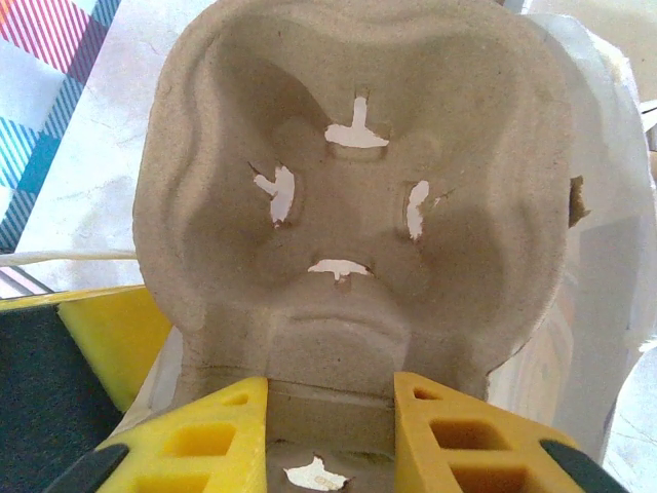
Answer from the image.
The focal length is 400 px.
the spot at pixel (76, 439) observed depth (inches): 4.1
the pulp cup carrier at (350, 153) distance from viewpoint (inches): 5.5
further back: the spot at pixel (385, 281) or the spot at pixel (505, 113): spot at pixel (385, 281)
